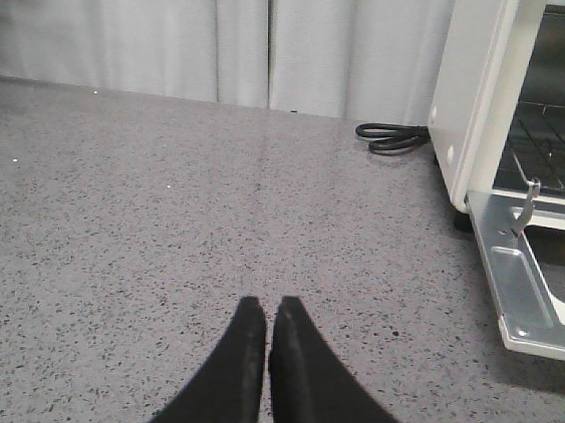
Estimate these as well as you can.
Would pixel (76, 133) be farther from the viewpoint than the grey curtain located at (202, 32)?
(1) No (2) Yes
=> 1
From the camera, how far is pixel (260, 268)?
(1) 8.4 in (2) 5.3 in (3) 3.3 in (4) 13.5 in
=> 4
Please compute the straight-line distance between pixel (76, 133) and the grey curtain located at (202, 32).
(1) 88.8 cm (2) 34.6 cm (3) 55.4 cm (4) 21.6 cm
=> 4
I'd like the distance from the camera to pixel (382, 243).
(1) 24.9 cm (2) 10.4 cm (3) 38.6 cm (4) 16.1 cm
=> 3
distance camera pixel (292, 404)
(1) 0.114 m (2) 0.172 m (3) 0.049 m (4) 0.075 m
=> 4
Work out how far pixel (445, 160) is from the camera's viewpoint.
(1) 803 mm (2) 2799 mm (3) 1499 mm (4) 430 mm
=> 4
